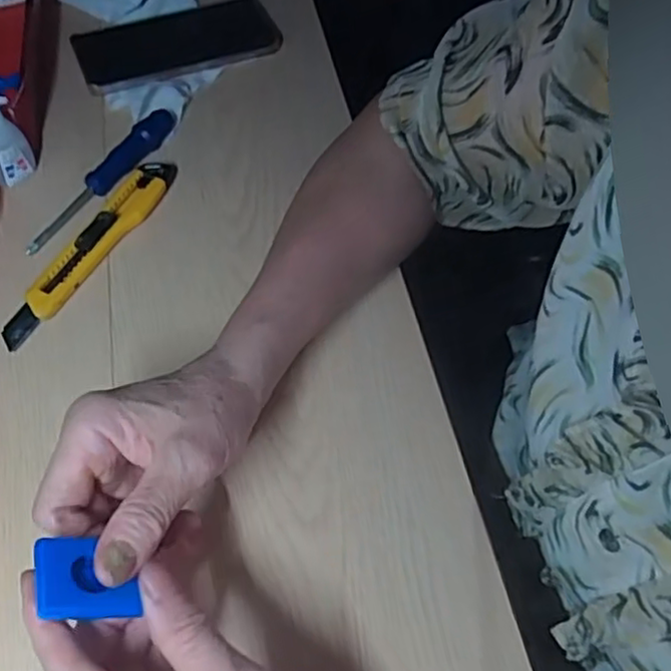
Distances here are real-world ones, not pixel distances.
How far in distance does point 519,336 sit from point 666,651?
310mm

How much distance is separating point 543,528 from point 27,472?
0.945 feet

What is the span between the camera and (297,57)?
0.591 m

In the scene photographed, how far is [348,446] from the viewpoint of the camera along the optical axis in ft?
1.282

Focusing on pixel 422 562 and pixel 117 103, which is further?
pixel 117 103

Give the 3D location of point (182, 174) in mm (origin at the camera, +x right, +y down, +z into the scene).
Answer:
(-117, -119, 498)

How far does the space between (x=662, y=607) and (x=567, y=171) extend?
203 millimetres

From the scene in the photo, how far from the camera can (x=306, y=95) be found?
580 millimetres

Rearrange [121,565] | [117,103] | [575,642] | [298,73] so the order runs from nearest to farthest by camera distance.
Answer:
[121,565], [575,642], [117,103], [298,73]

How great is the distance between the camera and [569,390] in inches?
13.81

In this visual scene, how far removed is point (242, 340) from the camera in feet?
1.127

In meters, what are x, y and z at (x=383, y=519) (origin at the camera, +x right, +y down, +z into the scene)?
(0.024, 0.100, 0.363)

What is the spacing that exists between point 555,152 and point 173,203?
259mm

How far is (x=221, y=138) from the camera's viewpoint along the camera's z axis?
53.5cm

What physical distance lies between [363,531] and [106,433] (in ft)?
0.485

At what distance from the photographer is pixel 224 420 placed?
0.306 metres

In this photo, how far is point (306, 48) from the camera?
1.943 feet

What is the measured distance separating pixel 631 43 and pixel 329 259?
173 mm

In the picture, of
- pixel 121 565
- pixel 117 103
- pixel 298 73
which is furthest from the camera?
pixel 298 73

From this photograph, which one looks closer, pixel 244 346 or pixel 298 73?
pixel 244 346

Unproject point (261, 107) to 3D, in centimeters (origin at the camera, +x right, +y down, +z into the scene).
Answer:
(-6.5, -18.8, 56.8)

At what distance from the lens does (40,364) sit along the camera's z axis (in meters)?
0.397

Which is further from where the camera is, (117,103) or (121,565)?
(117,103)
